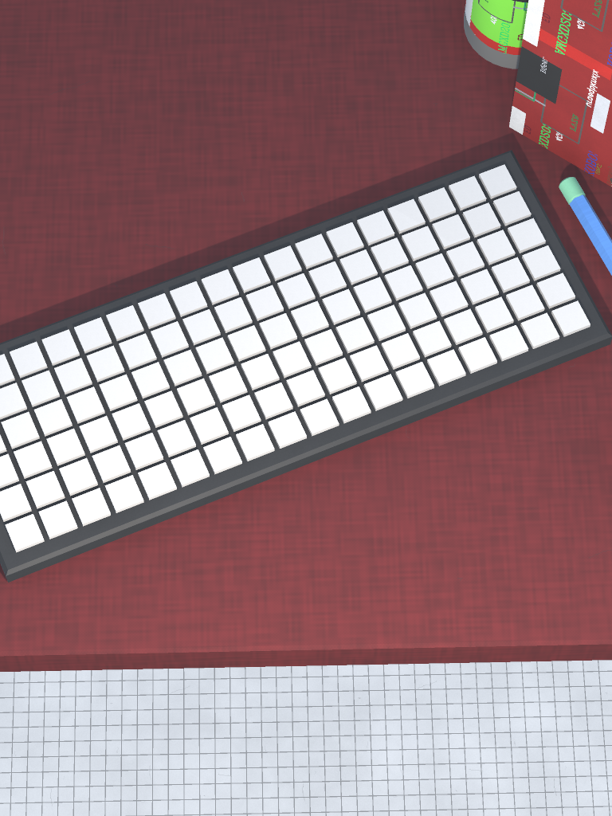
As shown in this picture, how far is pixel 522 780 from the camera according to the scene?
1.95 meters

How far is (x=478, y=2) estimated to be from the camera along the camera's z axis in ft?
4.62

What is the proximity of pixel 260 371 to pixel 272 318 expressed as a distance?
33 mm

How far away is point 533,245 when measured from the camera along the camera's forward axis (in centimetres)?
137.8

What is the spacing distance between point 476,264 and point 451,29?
0.551 feet

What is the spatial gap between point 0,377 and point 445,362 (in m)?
0.24

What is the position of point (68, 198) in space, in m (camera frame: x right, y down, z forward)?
(-0.136, -0.120, 1.408)

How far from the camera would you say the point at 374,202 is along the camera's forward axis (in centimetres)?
139.4

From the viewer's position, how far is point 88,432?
1.33 metres

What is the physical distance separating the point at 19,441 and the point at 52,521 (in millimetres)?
51

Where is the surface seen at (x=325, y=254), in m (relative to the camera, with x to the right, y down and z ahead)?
(0.011, -0.086, 1.374)

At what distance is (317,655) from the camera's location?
1.30 meters

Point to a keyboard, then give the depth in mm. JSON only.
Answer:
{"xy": [280, 358], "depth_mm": 1347}

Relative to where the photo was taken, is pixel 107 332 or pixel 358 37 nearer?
pixel 107 332

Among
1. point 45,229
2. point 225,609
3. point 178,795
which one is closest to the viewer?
point 225,609

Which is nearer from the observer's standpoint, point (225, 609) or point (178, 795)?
point (225, 609)

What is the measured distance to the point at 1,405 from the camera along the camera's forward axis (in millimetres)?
1335

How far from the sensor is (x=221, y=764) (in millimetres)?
1957
